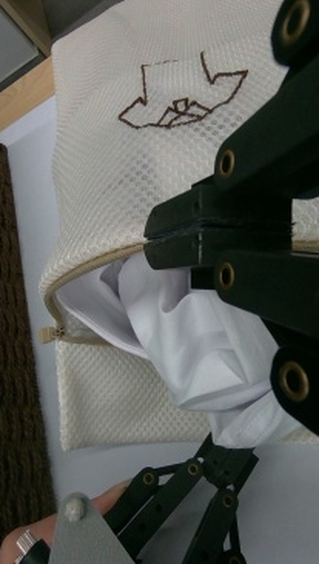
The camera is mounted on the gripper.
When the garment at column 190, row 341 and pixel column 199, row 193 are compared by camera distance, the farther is the garment at column 190, row 341.
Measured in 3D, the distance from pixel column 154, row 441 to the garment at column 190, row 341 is 4.9 in.
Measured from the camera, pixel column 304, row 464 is 7.8 in away.
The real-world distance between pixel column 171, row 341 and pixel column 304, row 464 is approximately 5.1 in.
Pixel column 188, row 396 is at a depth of 4.9 in.
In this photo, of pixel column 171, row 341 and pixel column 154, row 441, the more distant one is pixel column 154, row 441.
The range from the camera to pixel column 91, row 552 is 3.8 in.
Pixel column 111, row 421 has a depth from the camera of 8.7 in.
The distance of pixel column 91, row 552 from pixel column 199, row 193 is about 4.0 in.
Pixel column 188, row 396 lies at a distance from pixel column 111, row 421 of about 4.6 in.
